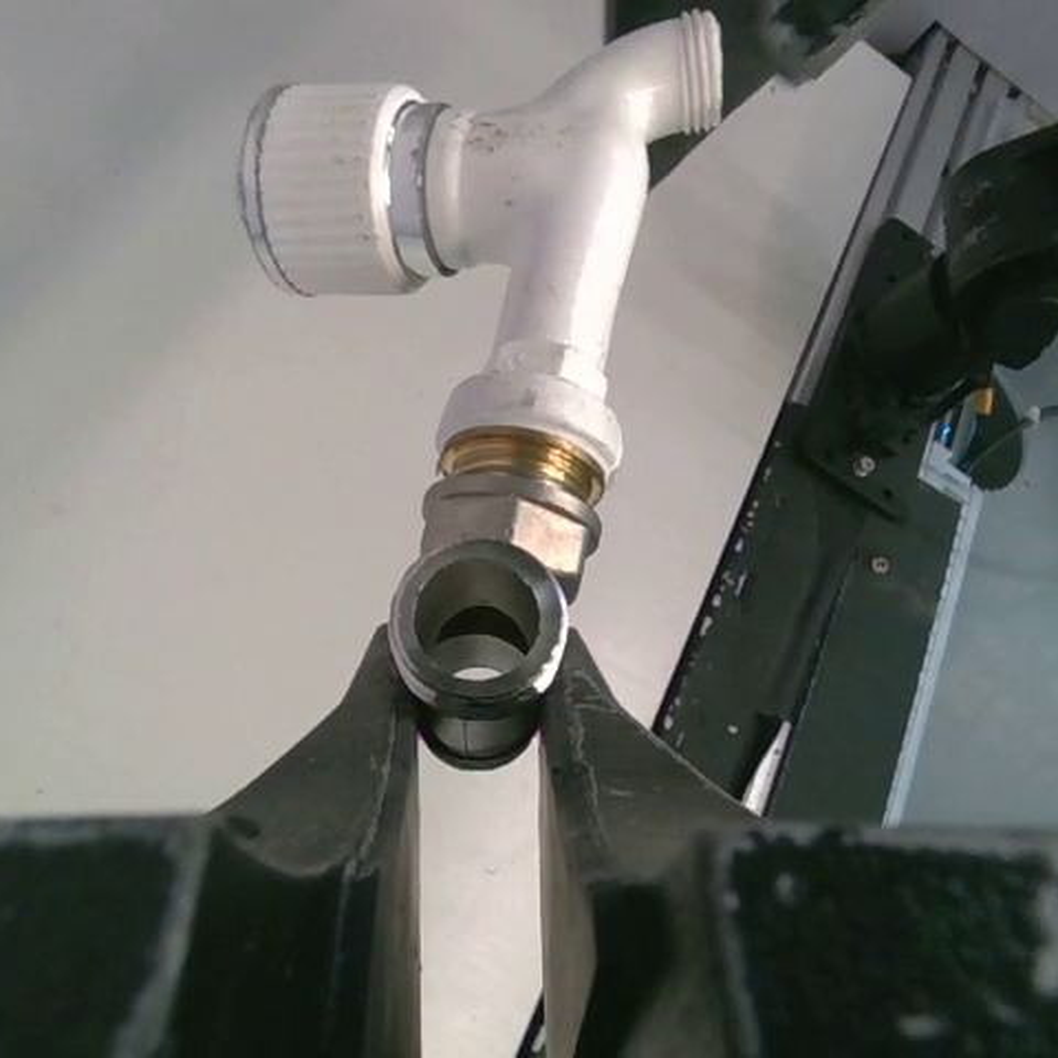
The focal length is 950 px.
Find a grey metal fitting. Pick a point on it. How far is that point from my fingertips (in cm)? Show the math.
Where the fingertips would meet: at (488, 645), depth ≈ 14.9 cm
Grey metal fitting: at (483, 505), depth ≈ 12.6 cm
Forward = object depth - fingertip depth = 12.6 - 14.9 = -2.3 cm
Right of the fingertips ≈ 0.0 cm
Down from the fingertips ≈ -2.1 cm
Straight-line distance = √(forward² + right² + down²) = √((-2.3)² + 0.0² + (-2.1)²) = 3.1 cm
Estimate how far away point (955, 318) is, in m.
0.457
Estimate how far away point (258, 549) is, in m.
0.387
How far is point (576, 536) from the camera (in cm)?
13.0
